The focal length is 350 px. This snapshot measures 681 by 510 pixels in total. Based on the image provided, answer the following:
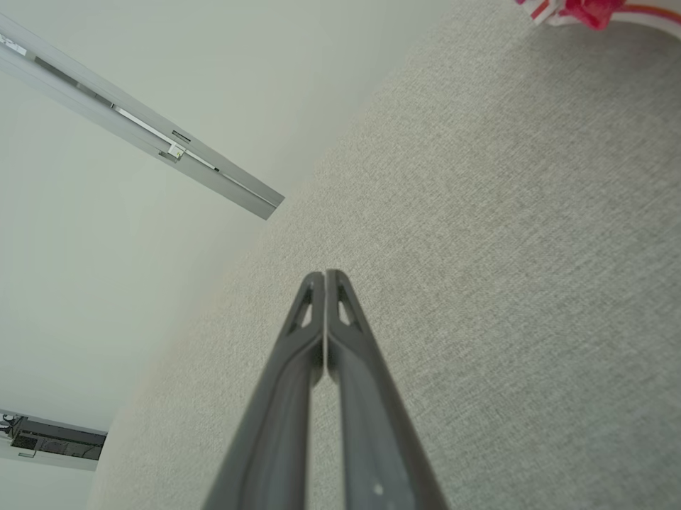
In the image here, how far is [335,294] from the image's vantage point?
0.09 metres

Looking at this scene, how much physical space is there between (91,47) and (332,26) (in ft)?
1.33

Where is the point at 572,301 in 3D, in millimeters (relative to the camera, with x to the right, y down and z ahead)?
(87, 18, 139)

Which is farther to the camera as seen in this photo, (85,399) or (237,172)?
(85,399)

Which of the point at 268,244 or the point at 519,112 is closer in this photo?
the point at 519,112

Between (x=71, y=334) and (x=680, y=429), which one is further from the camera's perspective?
(x=71, y=334)

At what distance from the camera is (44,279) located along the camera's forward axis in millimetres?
751

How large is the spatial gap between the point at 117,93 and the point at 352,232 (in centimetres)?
58.1

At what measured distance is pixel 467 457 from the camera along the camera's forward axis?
141 millimetres

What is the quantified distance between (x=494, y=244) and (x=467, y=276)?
20 millimetres

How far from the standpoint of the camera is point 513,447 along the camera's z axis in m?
0.13

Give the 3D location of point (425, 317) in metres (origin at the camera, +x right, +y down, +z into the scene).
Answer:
(0.042, 0.032, 0.181)

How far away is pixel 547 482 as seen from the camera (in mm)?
121

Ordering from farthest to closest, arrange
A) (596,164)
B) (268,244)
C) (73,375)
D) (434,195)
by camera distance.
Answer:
(73,375), (268,244), (434,195), (596,164)

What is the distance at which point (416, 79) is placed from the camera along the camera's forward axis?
310mm

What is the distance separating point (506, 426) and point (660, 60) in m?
0.17

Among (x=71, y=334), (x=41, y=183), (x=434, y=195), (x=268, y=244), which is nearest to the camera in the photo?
(x=434, y=195)

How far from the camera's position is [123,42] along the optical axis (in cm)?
54.3

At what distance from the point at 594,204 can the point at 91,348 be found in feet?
3.68

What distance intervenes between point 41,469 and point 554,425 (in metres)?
1.37

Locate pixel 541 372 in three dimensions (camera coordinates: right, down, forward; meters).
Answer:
(0.074, 0.044, 0.135)

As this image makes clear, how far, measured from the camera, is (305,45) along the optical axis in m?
0.61

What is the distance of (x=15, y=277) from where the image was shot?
0.73m
